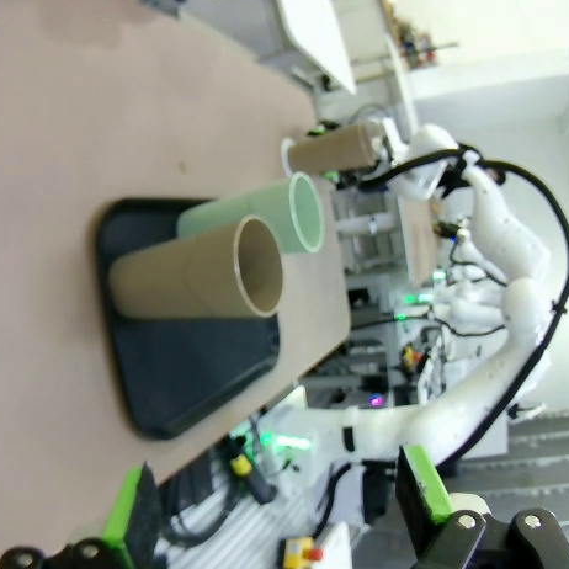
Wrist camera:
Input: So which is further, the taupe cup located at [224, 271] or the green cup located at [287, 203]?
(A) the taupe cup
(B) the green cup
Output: B
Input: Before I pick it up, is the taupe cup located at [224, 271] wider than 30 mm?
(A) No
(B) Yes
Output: B
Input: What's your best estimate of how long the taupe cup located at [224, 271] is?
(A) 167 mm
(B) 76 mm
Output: A
